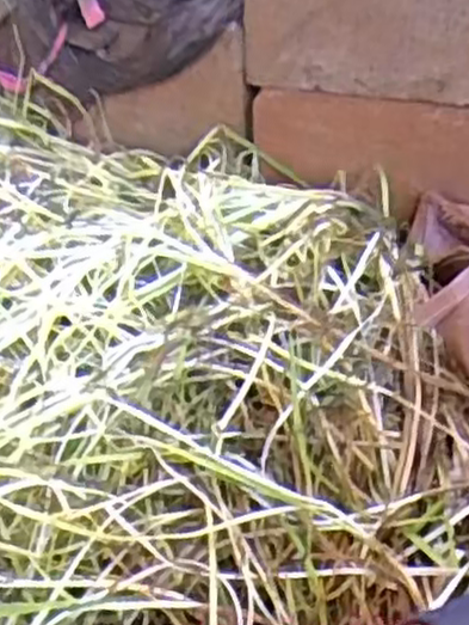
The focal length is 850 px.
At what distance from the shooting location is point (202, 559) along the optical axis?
1.911ft

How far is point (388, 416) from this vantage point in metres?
0.639

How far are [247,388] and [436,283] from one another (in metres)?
0.201

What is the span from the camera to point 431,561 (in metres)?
0.570

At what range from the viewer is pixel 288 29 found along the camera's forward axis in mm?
798

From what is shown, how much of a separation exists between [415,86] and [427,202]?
10.2cm

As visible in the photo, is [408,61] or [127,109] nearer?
[408,61]

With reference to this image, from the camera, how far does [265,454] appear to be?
1.994ft

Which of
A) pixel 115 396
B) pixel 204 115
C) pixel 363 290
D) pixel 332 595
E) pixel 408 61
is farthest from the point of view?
pixel 204 115

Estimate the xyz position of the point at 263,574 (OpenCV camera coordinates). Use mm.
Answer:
(19, 176, 563)

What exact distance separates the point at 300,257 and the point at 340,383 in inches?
4.51

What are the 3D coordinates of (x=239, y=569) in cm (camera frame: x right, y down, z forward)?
(0.3, 17.4, 56.6)

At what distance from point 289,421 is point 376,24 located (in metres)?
0.371

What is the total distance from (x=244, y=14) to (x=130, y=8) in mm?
112

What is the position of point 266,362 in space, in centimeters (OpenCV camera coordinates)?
(2.3, 3.7, 62.1)

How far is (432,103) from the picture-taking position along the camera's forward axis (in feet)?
2.577

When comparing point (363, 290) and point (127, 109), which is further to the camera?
point (127, 109)

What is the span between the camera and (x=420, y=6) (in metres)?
0.747

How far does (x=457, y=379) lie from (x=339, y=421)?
0.103 m

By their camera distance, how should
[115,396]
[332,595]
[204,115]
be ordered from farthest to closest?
[204,115], [115,396], [332,595]

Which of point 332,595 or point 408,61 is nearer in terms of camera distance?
point 332,595

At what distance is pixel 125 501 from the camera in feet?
1.945

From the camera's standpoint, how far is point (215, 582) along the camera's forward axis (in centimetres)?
56.9
